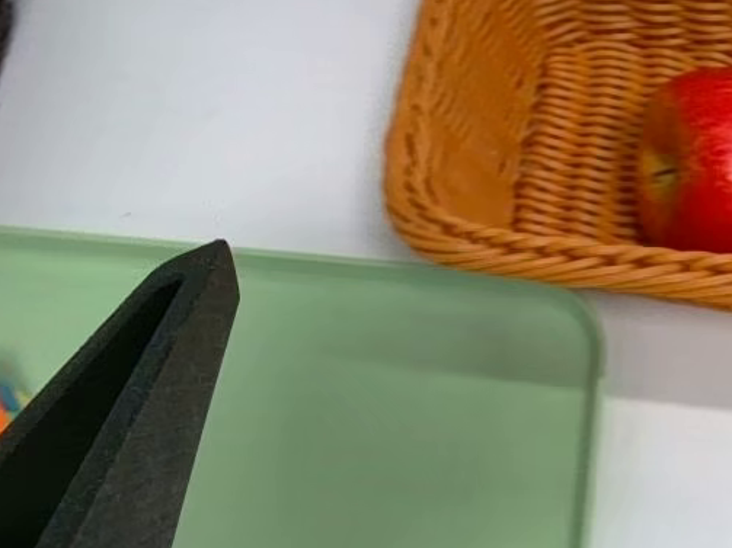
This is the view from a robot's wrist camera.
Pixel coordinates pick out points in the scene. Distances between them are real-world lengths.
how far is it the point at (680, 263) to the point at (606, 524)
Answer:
It's about 11.2 centimeters.
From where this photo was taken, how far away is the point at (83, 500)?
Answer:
I'd say 8.1 centimeters.
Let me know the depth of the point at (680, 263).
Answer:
It's about 29.8 centimeters away.
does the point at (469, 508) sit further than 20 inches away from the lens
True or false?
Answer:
False
